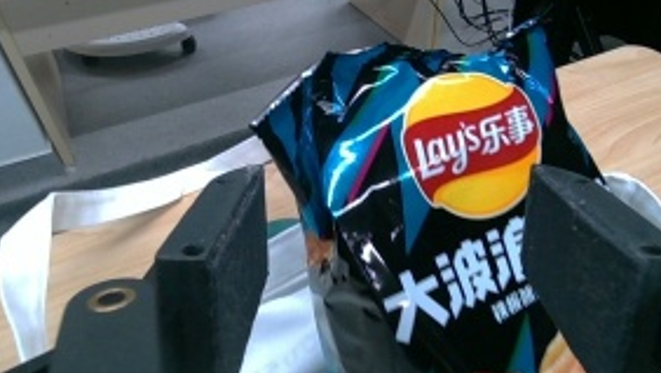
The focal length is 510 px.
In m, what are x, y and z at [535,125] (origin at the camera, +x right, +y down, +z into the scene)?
(0.080, -0.024, 0.196)

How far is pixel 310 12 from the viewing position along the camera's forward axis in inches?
80.65

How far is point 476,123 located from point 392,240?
0.183 feet

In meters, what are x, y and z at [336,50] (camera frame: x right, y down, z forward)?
(0.023, -0.490, 1.820)

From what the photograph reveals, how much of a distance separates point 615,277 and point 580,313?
0.040 ft

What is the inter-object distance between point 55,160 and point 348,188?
4.792 feet

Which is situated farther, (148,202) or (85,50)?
(85,50)

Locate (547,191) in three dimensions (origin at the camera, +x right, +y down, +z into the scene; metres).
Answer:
(0.040, 0.001, 0.093)

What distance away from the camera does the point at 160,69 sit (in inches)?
69.08

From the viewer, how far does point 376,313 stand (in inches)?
6.77

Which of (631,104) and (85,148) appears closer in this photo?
(631,104)

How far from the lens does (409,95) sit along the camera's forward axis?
7.34 inches

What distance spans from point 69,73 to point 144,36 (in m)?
0.31

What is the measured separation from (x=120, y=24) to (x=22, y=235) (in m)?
1.11

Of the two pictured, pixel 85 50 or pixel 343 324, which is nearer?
pixel 343 324

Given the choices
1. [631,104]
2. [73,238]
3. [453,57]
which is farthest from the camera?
[631,104]

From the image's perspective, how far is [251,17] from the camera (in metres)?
2.02

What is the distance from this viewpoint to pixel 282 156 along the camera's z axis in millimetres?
170

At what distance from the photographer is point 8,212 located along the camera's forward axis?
1.28 meters

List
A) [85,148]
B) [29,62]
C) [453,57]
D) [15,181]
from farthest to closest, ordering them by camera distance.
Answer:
[85,148] > [15,181] > [29,62] > [453,57]

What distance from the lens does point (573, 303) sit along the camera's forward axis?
84mm

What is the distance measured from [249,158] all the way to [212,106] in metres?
1.23

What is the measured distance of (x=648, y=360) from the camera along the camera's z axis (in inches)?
2.82
